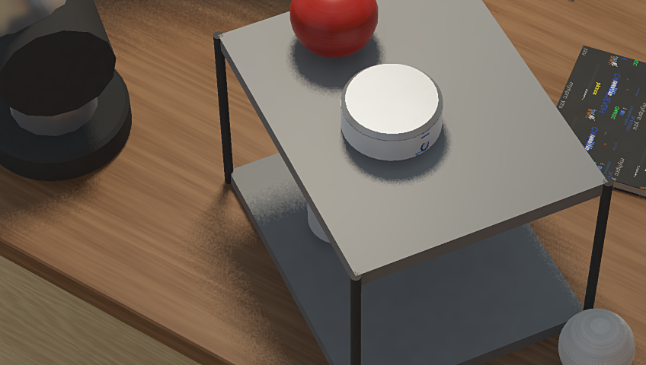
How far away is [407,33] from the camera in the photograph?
1.765m

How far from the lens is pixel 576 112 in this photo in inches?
77.02

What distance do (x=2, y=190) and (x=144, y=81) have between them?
18.7 centimetres

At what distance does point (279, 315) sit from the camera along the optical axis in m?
1.826

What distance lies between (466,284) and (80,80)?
15.66 inches

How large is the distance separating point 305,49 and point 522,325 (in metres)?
0.313

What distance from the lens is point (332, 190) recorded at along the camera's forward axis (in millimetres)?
1656

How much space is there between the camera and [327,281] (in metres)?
1.830

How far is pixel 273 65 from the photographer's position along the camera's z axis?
1.743 m

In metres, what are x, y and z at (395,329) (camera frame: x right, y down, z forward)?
(0.065, 0.131, 1.796)

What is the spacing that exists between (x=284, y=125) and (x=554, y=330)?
316mm

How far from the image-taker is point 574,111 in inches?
77.07

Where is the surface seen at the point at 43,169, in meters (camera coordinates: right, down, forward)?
(-0.264, -0.012, 1.909)

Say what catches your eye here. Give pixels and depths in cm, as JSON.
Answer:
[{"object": "ball", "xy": [596, 339], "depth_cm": 172.9}]

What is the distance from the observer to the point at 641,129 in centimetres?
194.2

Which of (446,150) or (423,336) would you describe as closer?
(446,150)

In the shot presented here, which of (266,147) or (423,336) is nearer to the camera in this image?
(423,336)

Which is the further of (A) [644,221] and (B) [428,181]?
(A) [644,221]
